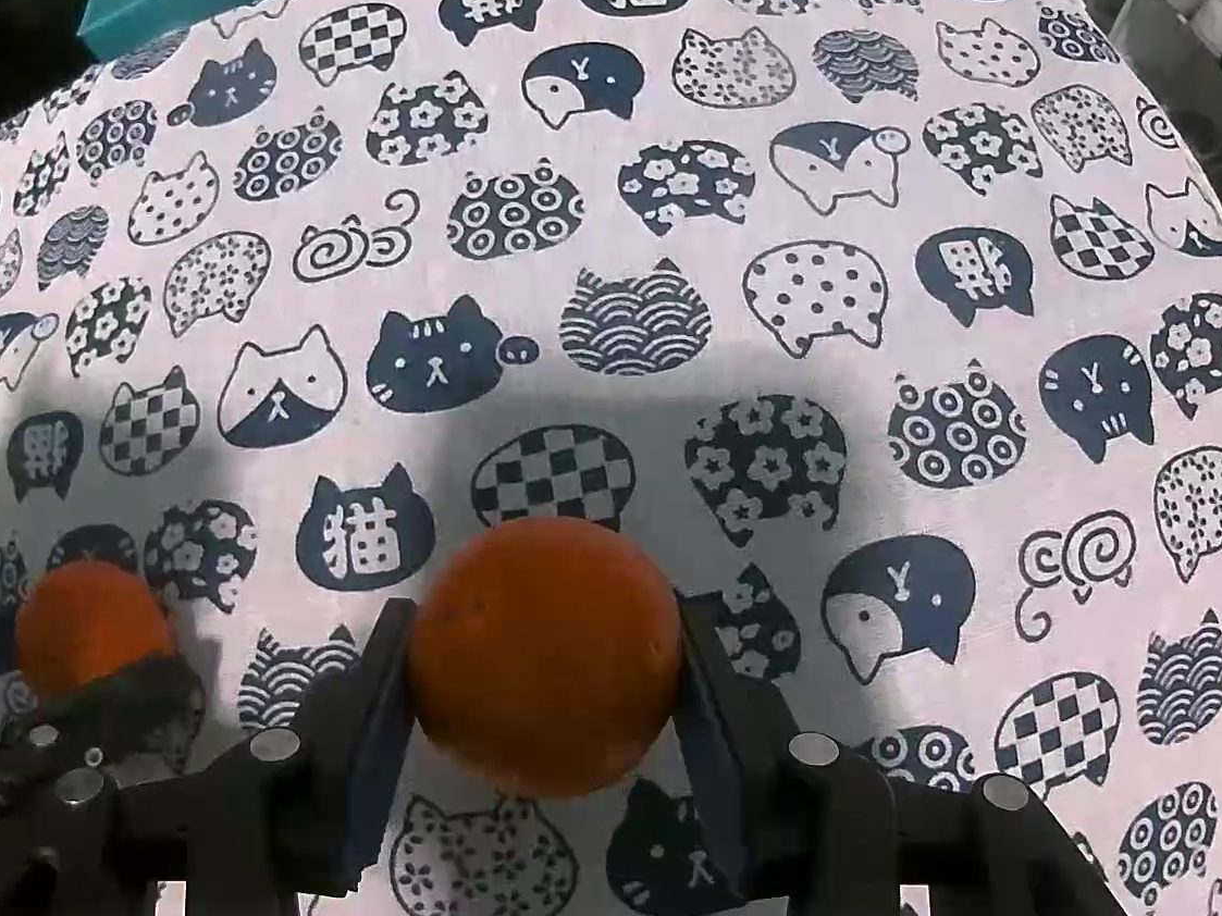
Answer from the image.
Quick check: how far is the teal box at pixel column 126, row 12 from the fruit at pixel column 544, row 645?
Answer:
0.438 m.
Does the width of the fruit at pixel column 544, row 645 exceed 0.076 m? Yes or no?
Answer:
No.
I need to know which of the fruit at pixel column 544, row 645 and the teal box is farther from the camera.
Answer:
The teal box.
